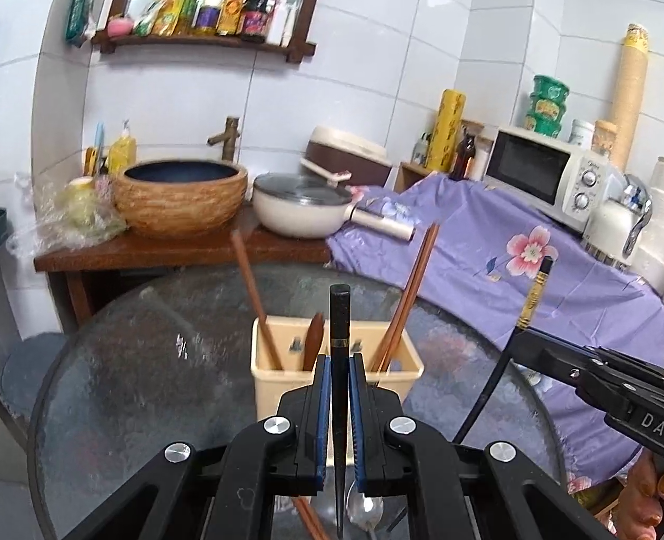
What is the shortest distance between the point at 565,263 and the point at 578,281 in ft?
0.214

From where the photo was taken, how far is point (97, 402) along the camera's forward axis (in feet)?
1.001

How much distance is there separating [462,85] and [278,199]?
3.455 feet

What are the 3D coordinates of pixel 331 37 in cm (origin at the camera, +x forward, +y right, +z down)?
(96.5, -1.0, -85.5)

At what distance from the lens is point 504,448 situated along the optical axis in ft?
0.204

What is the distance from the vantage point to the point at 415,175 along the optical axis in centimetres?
130.0

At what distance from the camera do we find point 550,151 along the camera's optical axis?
2.613 ft

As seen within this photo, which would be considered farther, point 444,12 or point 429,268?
point 444,12

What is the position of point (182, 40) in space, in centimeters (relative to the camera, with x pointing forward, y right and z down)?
(74.1, -47.0, -71.8)

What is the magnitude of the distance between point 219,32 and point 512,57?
1.083 m

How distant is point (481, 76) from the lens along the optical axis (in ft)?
3.580

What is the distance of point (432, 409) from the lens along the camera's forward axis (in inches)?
16.36

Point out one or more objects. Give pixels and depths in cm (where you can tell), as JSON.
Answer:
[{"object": "woven basin", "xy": [178, 197], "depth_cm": 66.0}, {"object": "cream utensil holder", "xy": [278, 389]}, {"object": "round glass table", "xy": [141, 373]}, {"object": "metal spoon", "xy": [366, 508], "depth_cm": 25.5}, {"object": "microwave", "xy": [542, 179], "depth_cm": 83.9}, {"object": "purple floral cloth", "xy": [526, 268], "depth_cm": 78.6}]

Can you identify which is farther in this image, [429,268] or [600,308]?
[429,268]

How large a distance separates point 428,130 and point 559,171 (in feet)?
2.247

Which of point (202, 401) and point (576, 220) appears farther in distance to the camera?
point (576, 220)

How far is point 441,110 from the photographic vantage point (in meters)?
1.128

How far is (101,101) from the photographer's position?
0.760 meters
